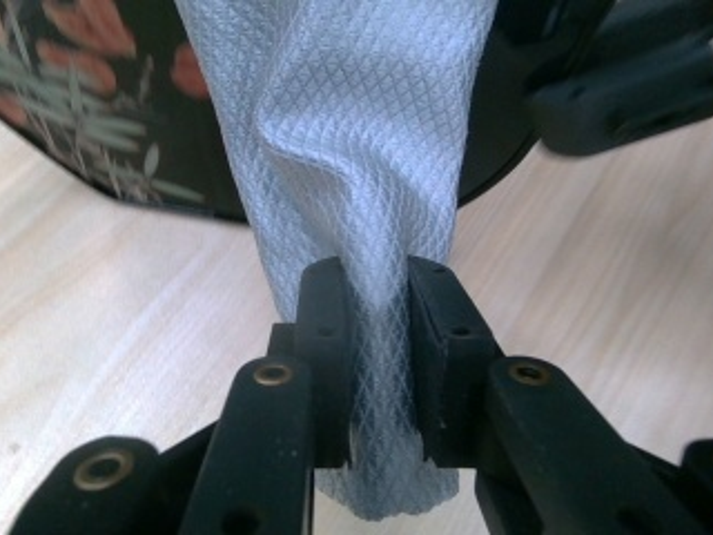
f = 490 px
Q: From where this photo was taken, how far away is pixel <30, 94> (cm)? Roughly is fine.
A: Pixel <30, 94> sits about 14 cm away.
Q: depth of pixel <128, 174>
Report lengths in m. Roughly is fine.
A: Depth: 0.17 m.
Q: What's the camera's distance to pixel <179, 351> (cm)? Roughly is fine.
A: The depth is 18 cm.
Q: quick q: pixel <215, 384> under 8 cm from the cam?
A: No.
